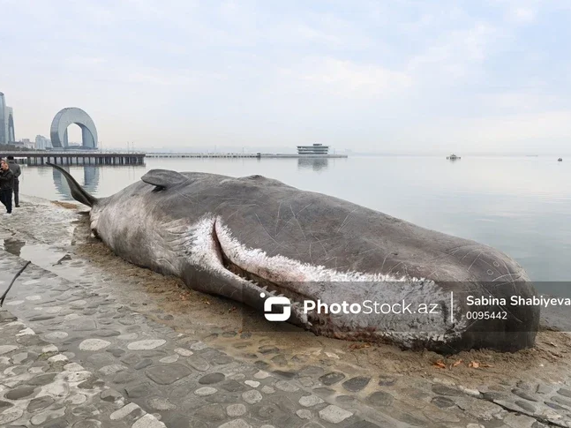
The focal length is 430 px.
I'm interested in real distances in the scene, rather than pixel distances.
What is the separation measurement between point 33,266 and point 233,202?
13.1 ft

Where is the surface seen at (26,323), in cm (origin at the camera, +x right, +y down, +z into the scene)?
(-308, 130, 518)

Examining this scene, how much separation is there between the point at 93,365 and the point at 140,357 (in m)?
0.44

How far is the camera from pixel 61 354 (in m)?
4.24

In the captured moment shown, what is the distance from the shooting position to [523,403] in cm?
362

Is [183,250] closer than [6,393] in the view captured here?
No

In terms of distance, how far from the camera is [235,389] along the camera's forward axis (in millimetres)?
3770

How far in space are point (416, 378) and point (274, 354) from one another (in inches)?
57.4

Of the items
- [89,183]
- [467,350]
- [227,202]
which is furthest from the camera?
[89,183]

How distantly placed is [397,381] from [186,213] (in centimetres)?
416

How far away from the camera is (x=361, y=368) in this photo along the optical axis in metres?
4.18

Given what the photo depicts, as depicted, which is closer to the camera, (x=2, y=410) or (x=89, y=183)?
(x=2, y=410)

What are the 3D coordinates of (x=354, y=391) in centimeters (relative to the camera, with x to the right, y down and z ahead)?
(61, 157, 380)

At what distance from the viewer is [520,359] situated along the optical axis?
435cm

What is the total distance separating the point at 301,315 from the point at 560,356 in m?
2.87

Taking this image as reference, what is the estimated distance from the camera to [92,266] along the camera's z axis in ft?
26.5

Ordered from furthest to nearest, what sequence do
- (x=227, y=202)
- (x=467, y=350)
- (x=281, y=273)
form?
(x=227, y=202) > (x=281, y=273) > (x=467, y=350)

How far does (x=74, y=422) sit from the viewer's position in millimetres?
3139

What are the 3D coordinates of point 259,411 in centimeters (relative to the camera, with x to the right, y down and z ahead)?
(-20, 158, 343)

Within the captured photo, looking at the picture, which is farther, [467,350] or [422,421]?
[467,350]

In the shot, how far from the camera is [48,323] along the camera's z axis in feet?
17.1

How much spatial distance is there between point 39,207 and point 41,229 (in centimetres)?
561

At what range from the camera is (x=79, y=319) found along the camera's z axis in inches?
211
